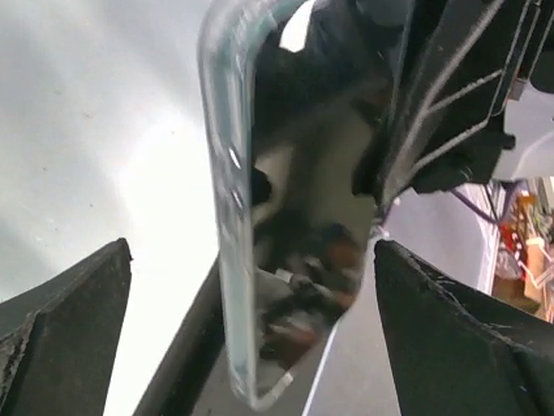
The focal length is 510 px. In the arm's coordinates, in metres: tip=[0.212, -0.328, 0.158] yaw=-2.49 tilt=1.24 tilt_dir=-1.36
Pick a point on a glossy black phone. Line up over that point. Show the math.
Glossy black phone: pixel (320, 154)
Where the gripper would land: (249, 250)
Offset right in the picture: about 0.008 m
Offset up in the picture: about 0.028 m
Picture right, in the arm's axes = (cos(yaw), sin(yaw)) = (cos(-2.49), sin(-2.49)) = (-0.795, -0.606)
Picture up, in the arm's axes = (-sin(yaw), cos(yaw)) = (0.606, -0.795)
Move = offset right * picture right + offset up * picture up = 0.008 * (-0.795, -0.606) + 0.028 * (0.606, -0.795) = (0.011, -0.027) m
New position = tip + move = (0.212, -0.328) + (0.011, -0.027) = (0.223, -0.355) m
Length of the move = sqrt(0.011^2 + (-0.027)^2) = 0.029 m
Lined up before moving (within 0.02 m)? 0.029 >= 0.02, so no
